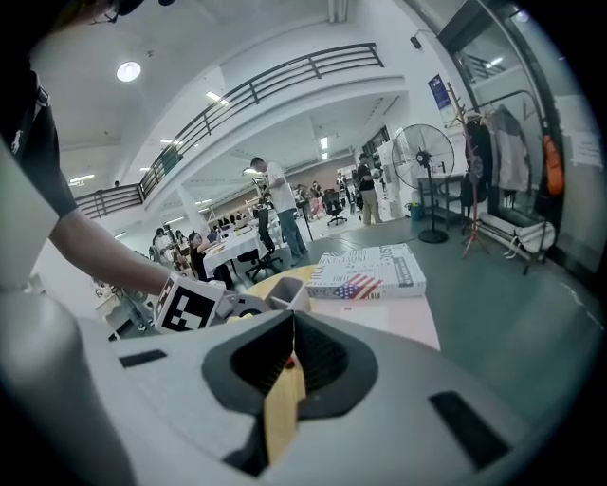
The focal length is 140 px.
**Quick one: depth of pixel column 335, row 204? Reply in plain English.**
About 4.06 m from the camera.

**Range to pixel column 336, row 255? Reply in plain English.**
0.42 m.

**Could you estimate how far pixel column 352, row 114 is from the camera? Reply in plain English.**
It's roughly 2.74 m from the lens.

